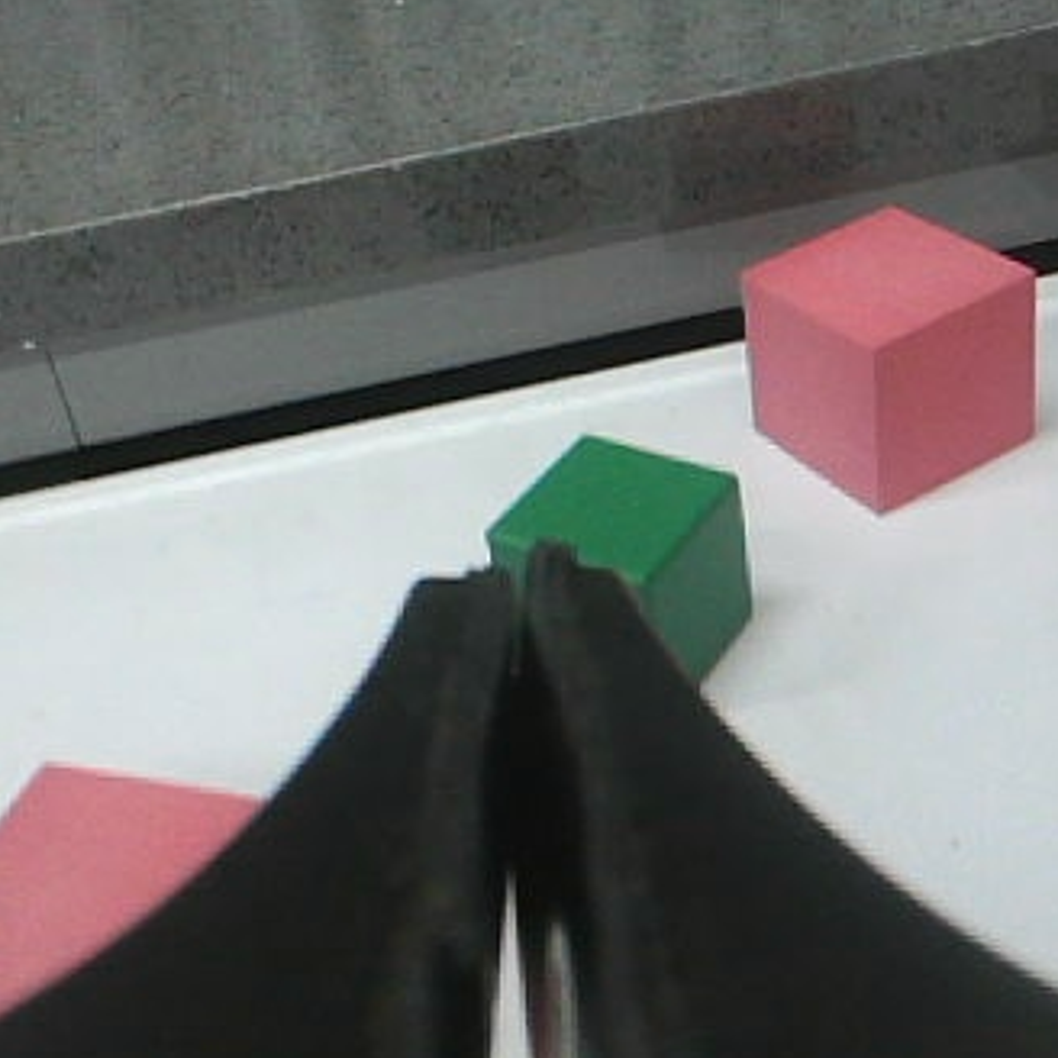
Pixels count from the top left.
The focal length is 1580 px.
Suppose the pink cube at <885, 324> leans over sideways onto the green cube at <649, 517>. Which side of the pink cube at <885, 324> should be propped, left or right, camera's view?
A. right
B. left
B
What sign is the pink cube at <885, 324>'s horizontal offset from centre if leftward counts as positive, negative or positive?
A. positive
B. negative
B
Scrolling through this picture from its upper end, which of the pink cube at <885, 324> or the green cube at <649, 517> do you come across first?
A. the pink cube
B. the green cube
A
